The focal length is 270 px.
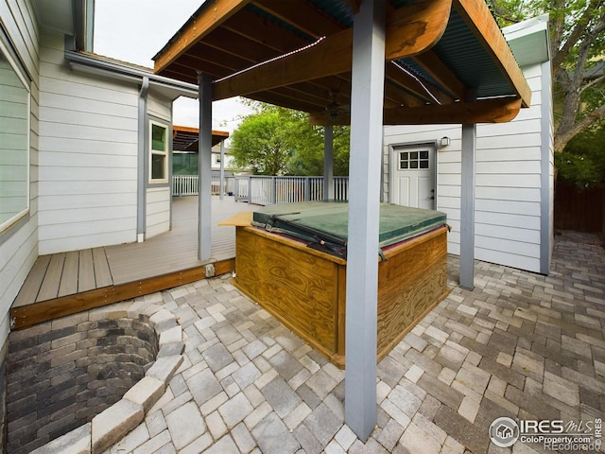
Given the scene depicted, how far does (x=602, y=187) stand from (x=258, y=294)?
29.2 feet

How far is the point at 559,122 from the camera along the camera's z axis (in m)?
7.74

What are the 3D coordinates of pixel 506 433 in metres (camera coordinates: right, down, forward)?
(1.09, 1.11, 1.45)

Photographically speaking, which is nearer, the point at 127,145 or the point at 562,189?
the point at 127,145

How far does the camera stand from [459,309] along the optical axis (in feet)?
9.30

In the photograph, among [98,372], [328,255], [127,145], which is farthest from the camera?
[127,145]

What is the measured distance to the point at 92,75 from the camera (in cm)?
380

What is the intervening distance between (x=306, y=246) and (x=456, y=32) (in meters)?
1.91

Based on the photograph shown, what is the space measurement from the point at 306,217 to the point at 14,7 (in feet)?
9.71

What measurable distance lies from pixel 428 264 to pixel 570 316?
1.50 m

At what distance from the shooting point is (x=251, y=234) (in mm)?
2904

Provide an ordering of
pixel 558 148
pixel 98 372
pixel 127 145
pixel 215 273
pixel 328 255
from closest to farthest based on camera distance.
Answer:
pixel 328 255, pixel 98 372, pixel 215 273, pixel 127 145, pixel 558 148

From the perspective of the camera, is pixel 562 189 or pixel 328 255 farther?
pixel 562 189

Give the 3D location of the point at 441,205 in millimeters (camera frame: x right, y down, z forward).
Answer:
(2561, -391, 4961)

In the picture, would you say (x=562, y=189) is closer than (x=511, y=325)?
No

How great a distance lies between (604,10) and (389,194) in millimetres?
5058

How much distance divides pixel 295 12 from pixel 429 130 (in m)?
4.02

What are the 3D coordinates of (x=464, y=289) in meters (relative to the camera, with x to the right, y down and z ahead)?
(2.01, 0.78, 3.35)

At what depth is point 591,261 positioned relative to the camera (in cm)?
448

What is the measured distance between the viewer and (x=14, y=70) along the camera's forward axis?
226 cm

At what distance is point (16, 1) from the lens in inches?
89.5

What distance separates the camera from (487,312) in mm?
2781

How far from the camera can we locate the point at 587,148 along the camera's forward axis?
22.7 feet
